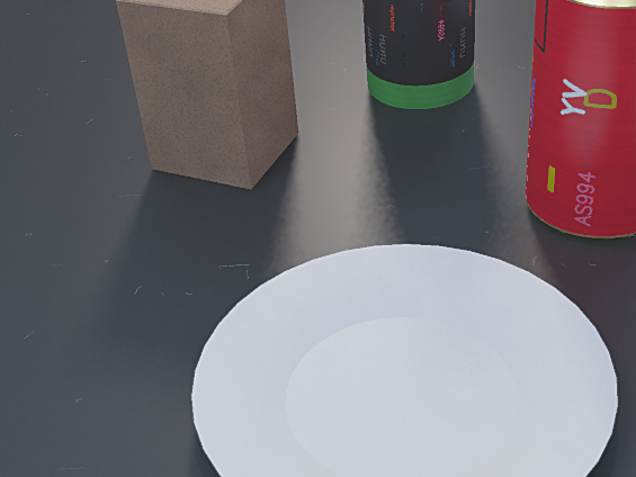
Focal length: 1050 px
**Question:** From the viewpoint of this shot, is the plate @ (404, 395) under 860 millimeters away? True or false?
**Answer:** True.

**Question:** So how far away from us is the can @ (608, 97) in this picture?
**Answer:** Approx. 437 millimeters.

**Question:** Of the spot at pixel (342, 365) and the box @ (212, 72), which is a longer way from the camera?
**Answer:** The box @ (212, 72).

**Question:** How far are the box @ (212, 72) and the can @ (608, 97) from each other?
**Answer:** Approx. 184 millimeters.

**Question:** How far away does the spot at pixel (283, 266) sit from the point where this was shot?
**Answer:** Approx. 490 millimeters.

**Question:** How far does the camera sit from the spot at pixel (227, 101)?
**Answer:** Approx. 511 millimeters.

